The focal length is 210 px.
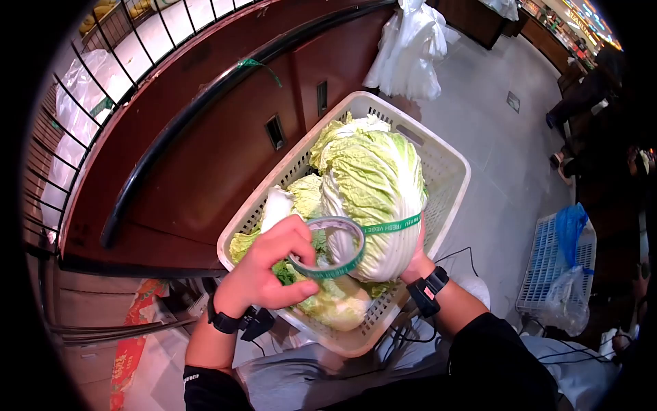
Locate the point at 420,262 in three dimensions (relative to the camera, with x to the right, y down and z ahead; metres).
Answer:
(0.137, 0.098, 0.349)

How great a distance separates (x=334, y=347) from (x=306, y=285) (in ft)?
0.957

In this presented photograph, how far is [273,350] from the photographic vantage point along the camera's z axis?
0.641 metres

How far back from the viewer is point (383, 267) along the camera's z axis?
0.258 metres

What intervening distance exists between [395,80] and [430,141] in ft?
0.784

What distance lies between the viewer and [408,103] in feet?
3.373

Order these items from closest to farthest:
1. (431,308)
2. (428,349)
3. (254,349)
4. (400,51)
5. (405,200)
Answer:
(405,200) → (431,308) → (428,349) → (400,51) → (254,349)

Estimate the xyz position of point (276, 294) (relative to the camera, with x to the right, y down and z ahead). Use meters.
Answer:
(-0.070, 0.090, 0.197)

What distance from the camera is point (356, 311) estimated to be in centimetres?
47.9

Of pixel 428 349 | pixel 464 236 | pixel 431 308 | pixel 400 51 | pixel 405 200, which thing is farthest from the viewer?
pixel 464 236

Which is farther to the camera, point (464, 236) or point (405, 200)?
point (464, 236)

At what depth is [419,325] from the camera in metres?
0.413

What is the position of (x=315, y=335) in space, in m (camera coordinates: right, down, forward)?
(-0.059, 0.269, 0.382)

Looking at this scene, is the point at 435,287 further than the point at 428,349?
No

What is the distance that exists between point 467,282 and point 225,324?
465 millimetres

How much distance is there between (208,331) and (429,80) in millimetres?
834

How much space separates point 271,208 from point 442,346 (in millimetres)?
512

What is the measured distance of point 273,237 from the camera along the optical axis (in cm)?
21.2

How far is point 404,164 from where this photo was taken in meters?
0.249

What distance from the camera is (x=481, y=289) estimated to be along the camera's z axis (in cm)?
36.9

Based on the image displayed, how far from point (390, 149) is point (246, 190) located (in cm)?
35.4

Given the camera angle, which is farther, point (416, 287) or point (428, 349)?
point (428, 349)

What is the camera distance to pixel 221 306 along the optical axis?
0.222 m
